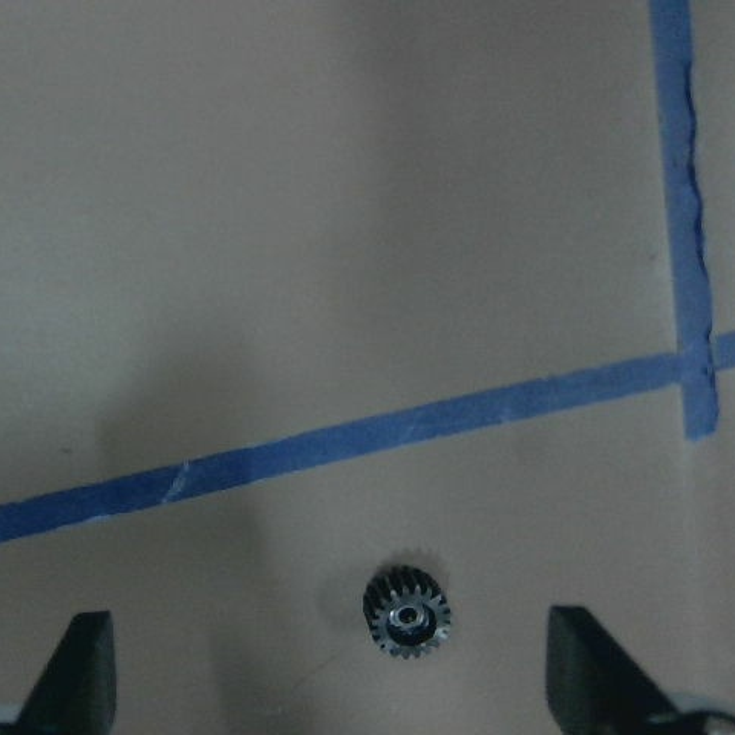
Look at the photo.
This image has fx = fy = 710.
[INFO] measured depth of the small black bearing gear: 191 millimetres
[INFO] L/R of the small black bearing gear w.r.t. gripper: right
